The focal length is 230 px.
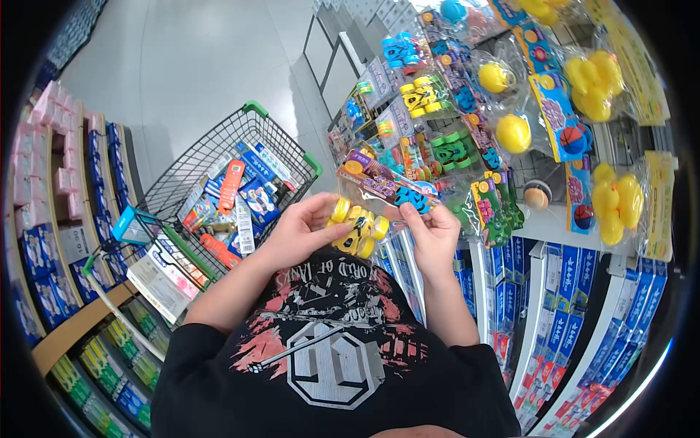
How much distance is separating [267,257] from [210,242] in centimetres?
79.6

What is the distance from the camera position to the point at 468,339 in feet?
1.078

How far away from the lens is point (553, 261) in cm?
33.8

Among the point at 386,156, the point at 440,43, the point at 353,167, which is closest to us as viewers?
the point at 353,167

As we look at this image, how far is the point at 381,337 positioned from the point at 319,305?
0.107 m

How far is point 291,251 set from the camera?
0.299 metres

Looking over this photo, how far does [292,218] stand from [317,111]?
134.9cm

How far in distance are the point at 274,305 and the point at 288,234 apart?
0.356 ft

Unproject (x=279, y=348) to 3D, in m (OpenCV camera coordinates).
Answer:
(-0.075, 0.139, 0.207)

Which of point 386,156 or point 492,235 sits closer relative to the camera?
point 492,235

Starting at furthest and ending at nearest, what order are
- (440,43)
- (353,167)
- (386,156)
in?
(386,156) > (440,43) > (353,167)

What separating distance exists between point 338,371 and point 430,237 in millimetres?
201

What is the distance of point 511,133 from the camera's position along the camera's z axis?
0.236 metres

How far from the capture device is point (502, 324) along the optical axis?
2.009 feet

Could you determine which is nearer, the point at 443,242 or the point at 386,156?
the point at 443,242

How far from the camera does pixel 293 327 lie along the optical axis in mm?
239

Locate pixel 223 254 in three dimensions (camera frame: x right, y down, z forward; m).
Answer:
(-0.586, 0.157, 0.920)

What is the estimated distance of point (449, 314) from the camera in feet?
1.040

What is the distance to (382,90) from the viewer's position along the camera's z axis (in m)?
0.503

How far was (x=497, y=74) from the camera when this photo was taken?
0.230 metres

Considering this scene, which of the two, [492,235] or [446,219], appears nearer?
[446,219]

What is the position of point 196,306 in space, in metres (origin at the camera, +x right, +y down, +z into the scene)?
(-0.246, 0.139, 0.280)

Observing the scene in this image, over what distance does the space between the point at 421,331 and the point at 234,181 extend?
0.849 metres
